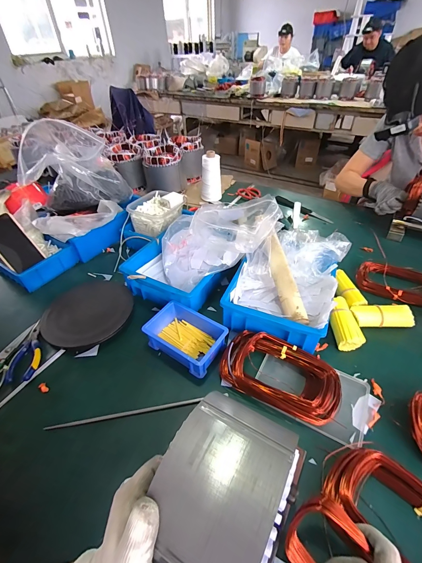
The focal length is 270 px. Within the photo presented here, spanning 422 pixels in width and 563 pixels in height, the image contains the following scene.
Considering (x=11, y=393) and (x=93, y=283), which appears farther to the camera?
(x=93, y=283)

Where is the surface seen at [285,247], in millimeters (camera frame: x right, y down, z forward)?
(176, -81, 637)

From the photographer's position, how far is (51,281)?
71.4 cm

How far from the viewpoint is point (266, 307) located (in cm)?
54.6

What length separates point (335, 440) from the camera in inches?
16.40

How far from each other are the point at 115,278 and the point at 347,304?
558 mm

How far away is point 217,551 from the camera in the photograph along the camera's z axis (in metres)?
0.204

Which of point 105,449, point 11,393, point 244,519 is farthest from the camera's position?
point 11,393

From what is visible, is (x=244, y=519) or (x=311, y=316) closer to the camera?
(x=244, y=519)

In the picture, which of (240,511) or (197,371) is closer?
(240,511)

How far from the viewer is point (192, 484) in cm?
22.3

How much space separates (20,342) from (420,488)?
71.0 centimetres

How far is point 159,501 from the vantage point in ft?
0.743

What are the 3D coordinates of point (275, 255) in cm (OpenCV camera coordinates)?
(14.4, -5.8, 60.4)

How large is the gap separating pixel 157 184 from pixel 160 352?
0.751 meters

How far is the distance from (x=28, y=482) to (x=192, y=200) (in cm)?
95.3

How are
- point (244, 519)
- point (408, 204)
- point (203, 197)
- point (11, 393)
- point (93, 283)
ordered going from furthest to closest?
1. point (203, 197)
2. point (408, 204)
3. point (93, 283)
4. point (11, 393)
5. point (244, 519)

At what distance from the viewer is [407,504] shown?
1.191ft

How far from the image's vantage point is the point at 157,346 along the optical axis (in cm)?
54.1

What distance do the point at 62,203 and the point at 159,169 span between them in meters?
0.392

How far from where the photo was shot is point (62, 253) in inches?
28.14

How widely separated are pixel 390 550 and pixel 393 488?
0.397 ft

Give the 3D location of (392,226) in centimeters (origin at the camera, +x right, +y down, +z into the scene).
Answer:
(56.5, -17.0, 83.6)
